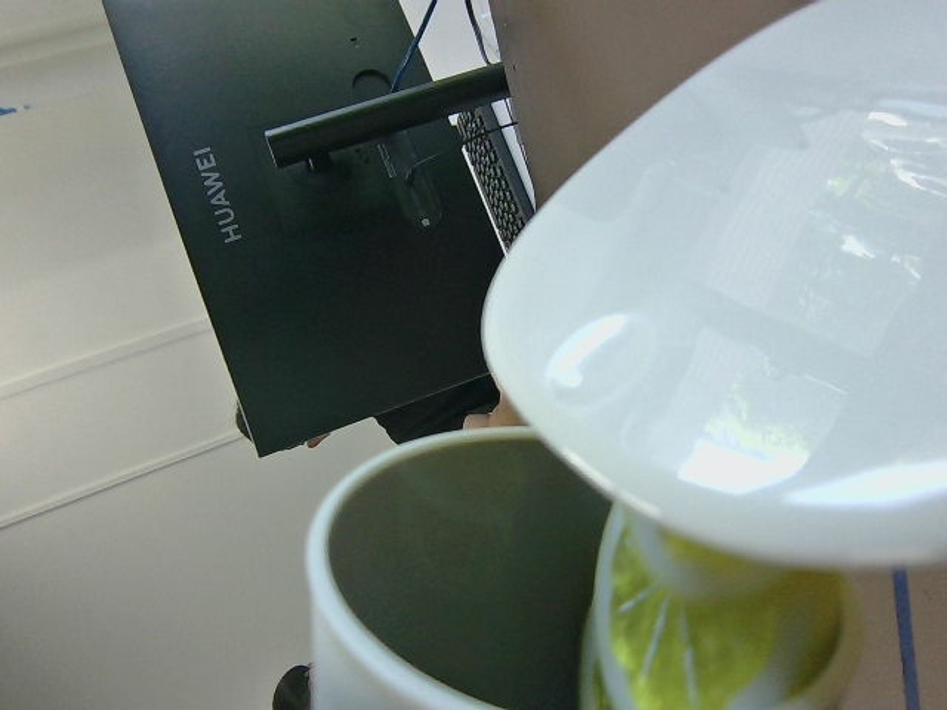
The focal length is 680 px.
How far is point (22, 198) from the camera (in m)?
2.196
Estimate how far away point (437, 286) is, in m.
0.737
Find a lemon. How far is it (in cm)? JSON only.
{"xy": [710, 629], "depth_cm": 11.0}
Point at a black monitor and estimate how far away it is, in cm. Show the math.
Position in the image: (296, 222)
Edges: (184, 245), (463, 155)
Size in the image = sqrt((463 - 184)^2 + (245 - 155)^2) = 293 px
True size ≈ 31.2 cm
Distance = focal length * true size / size in the image = 680 * 31.2 / 293 = 72.4 cm
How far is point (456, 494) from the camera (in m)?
0.143
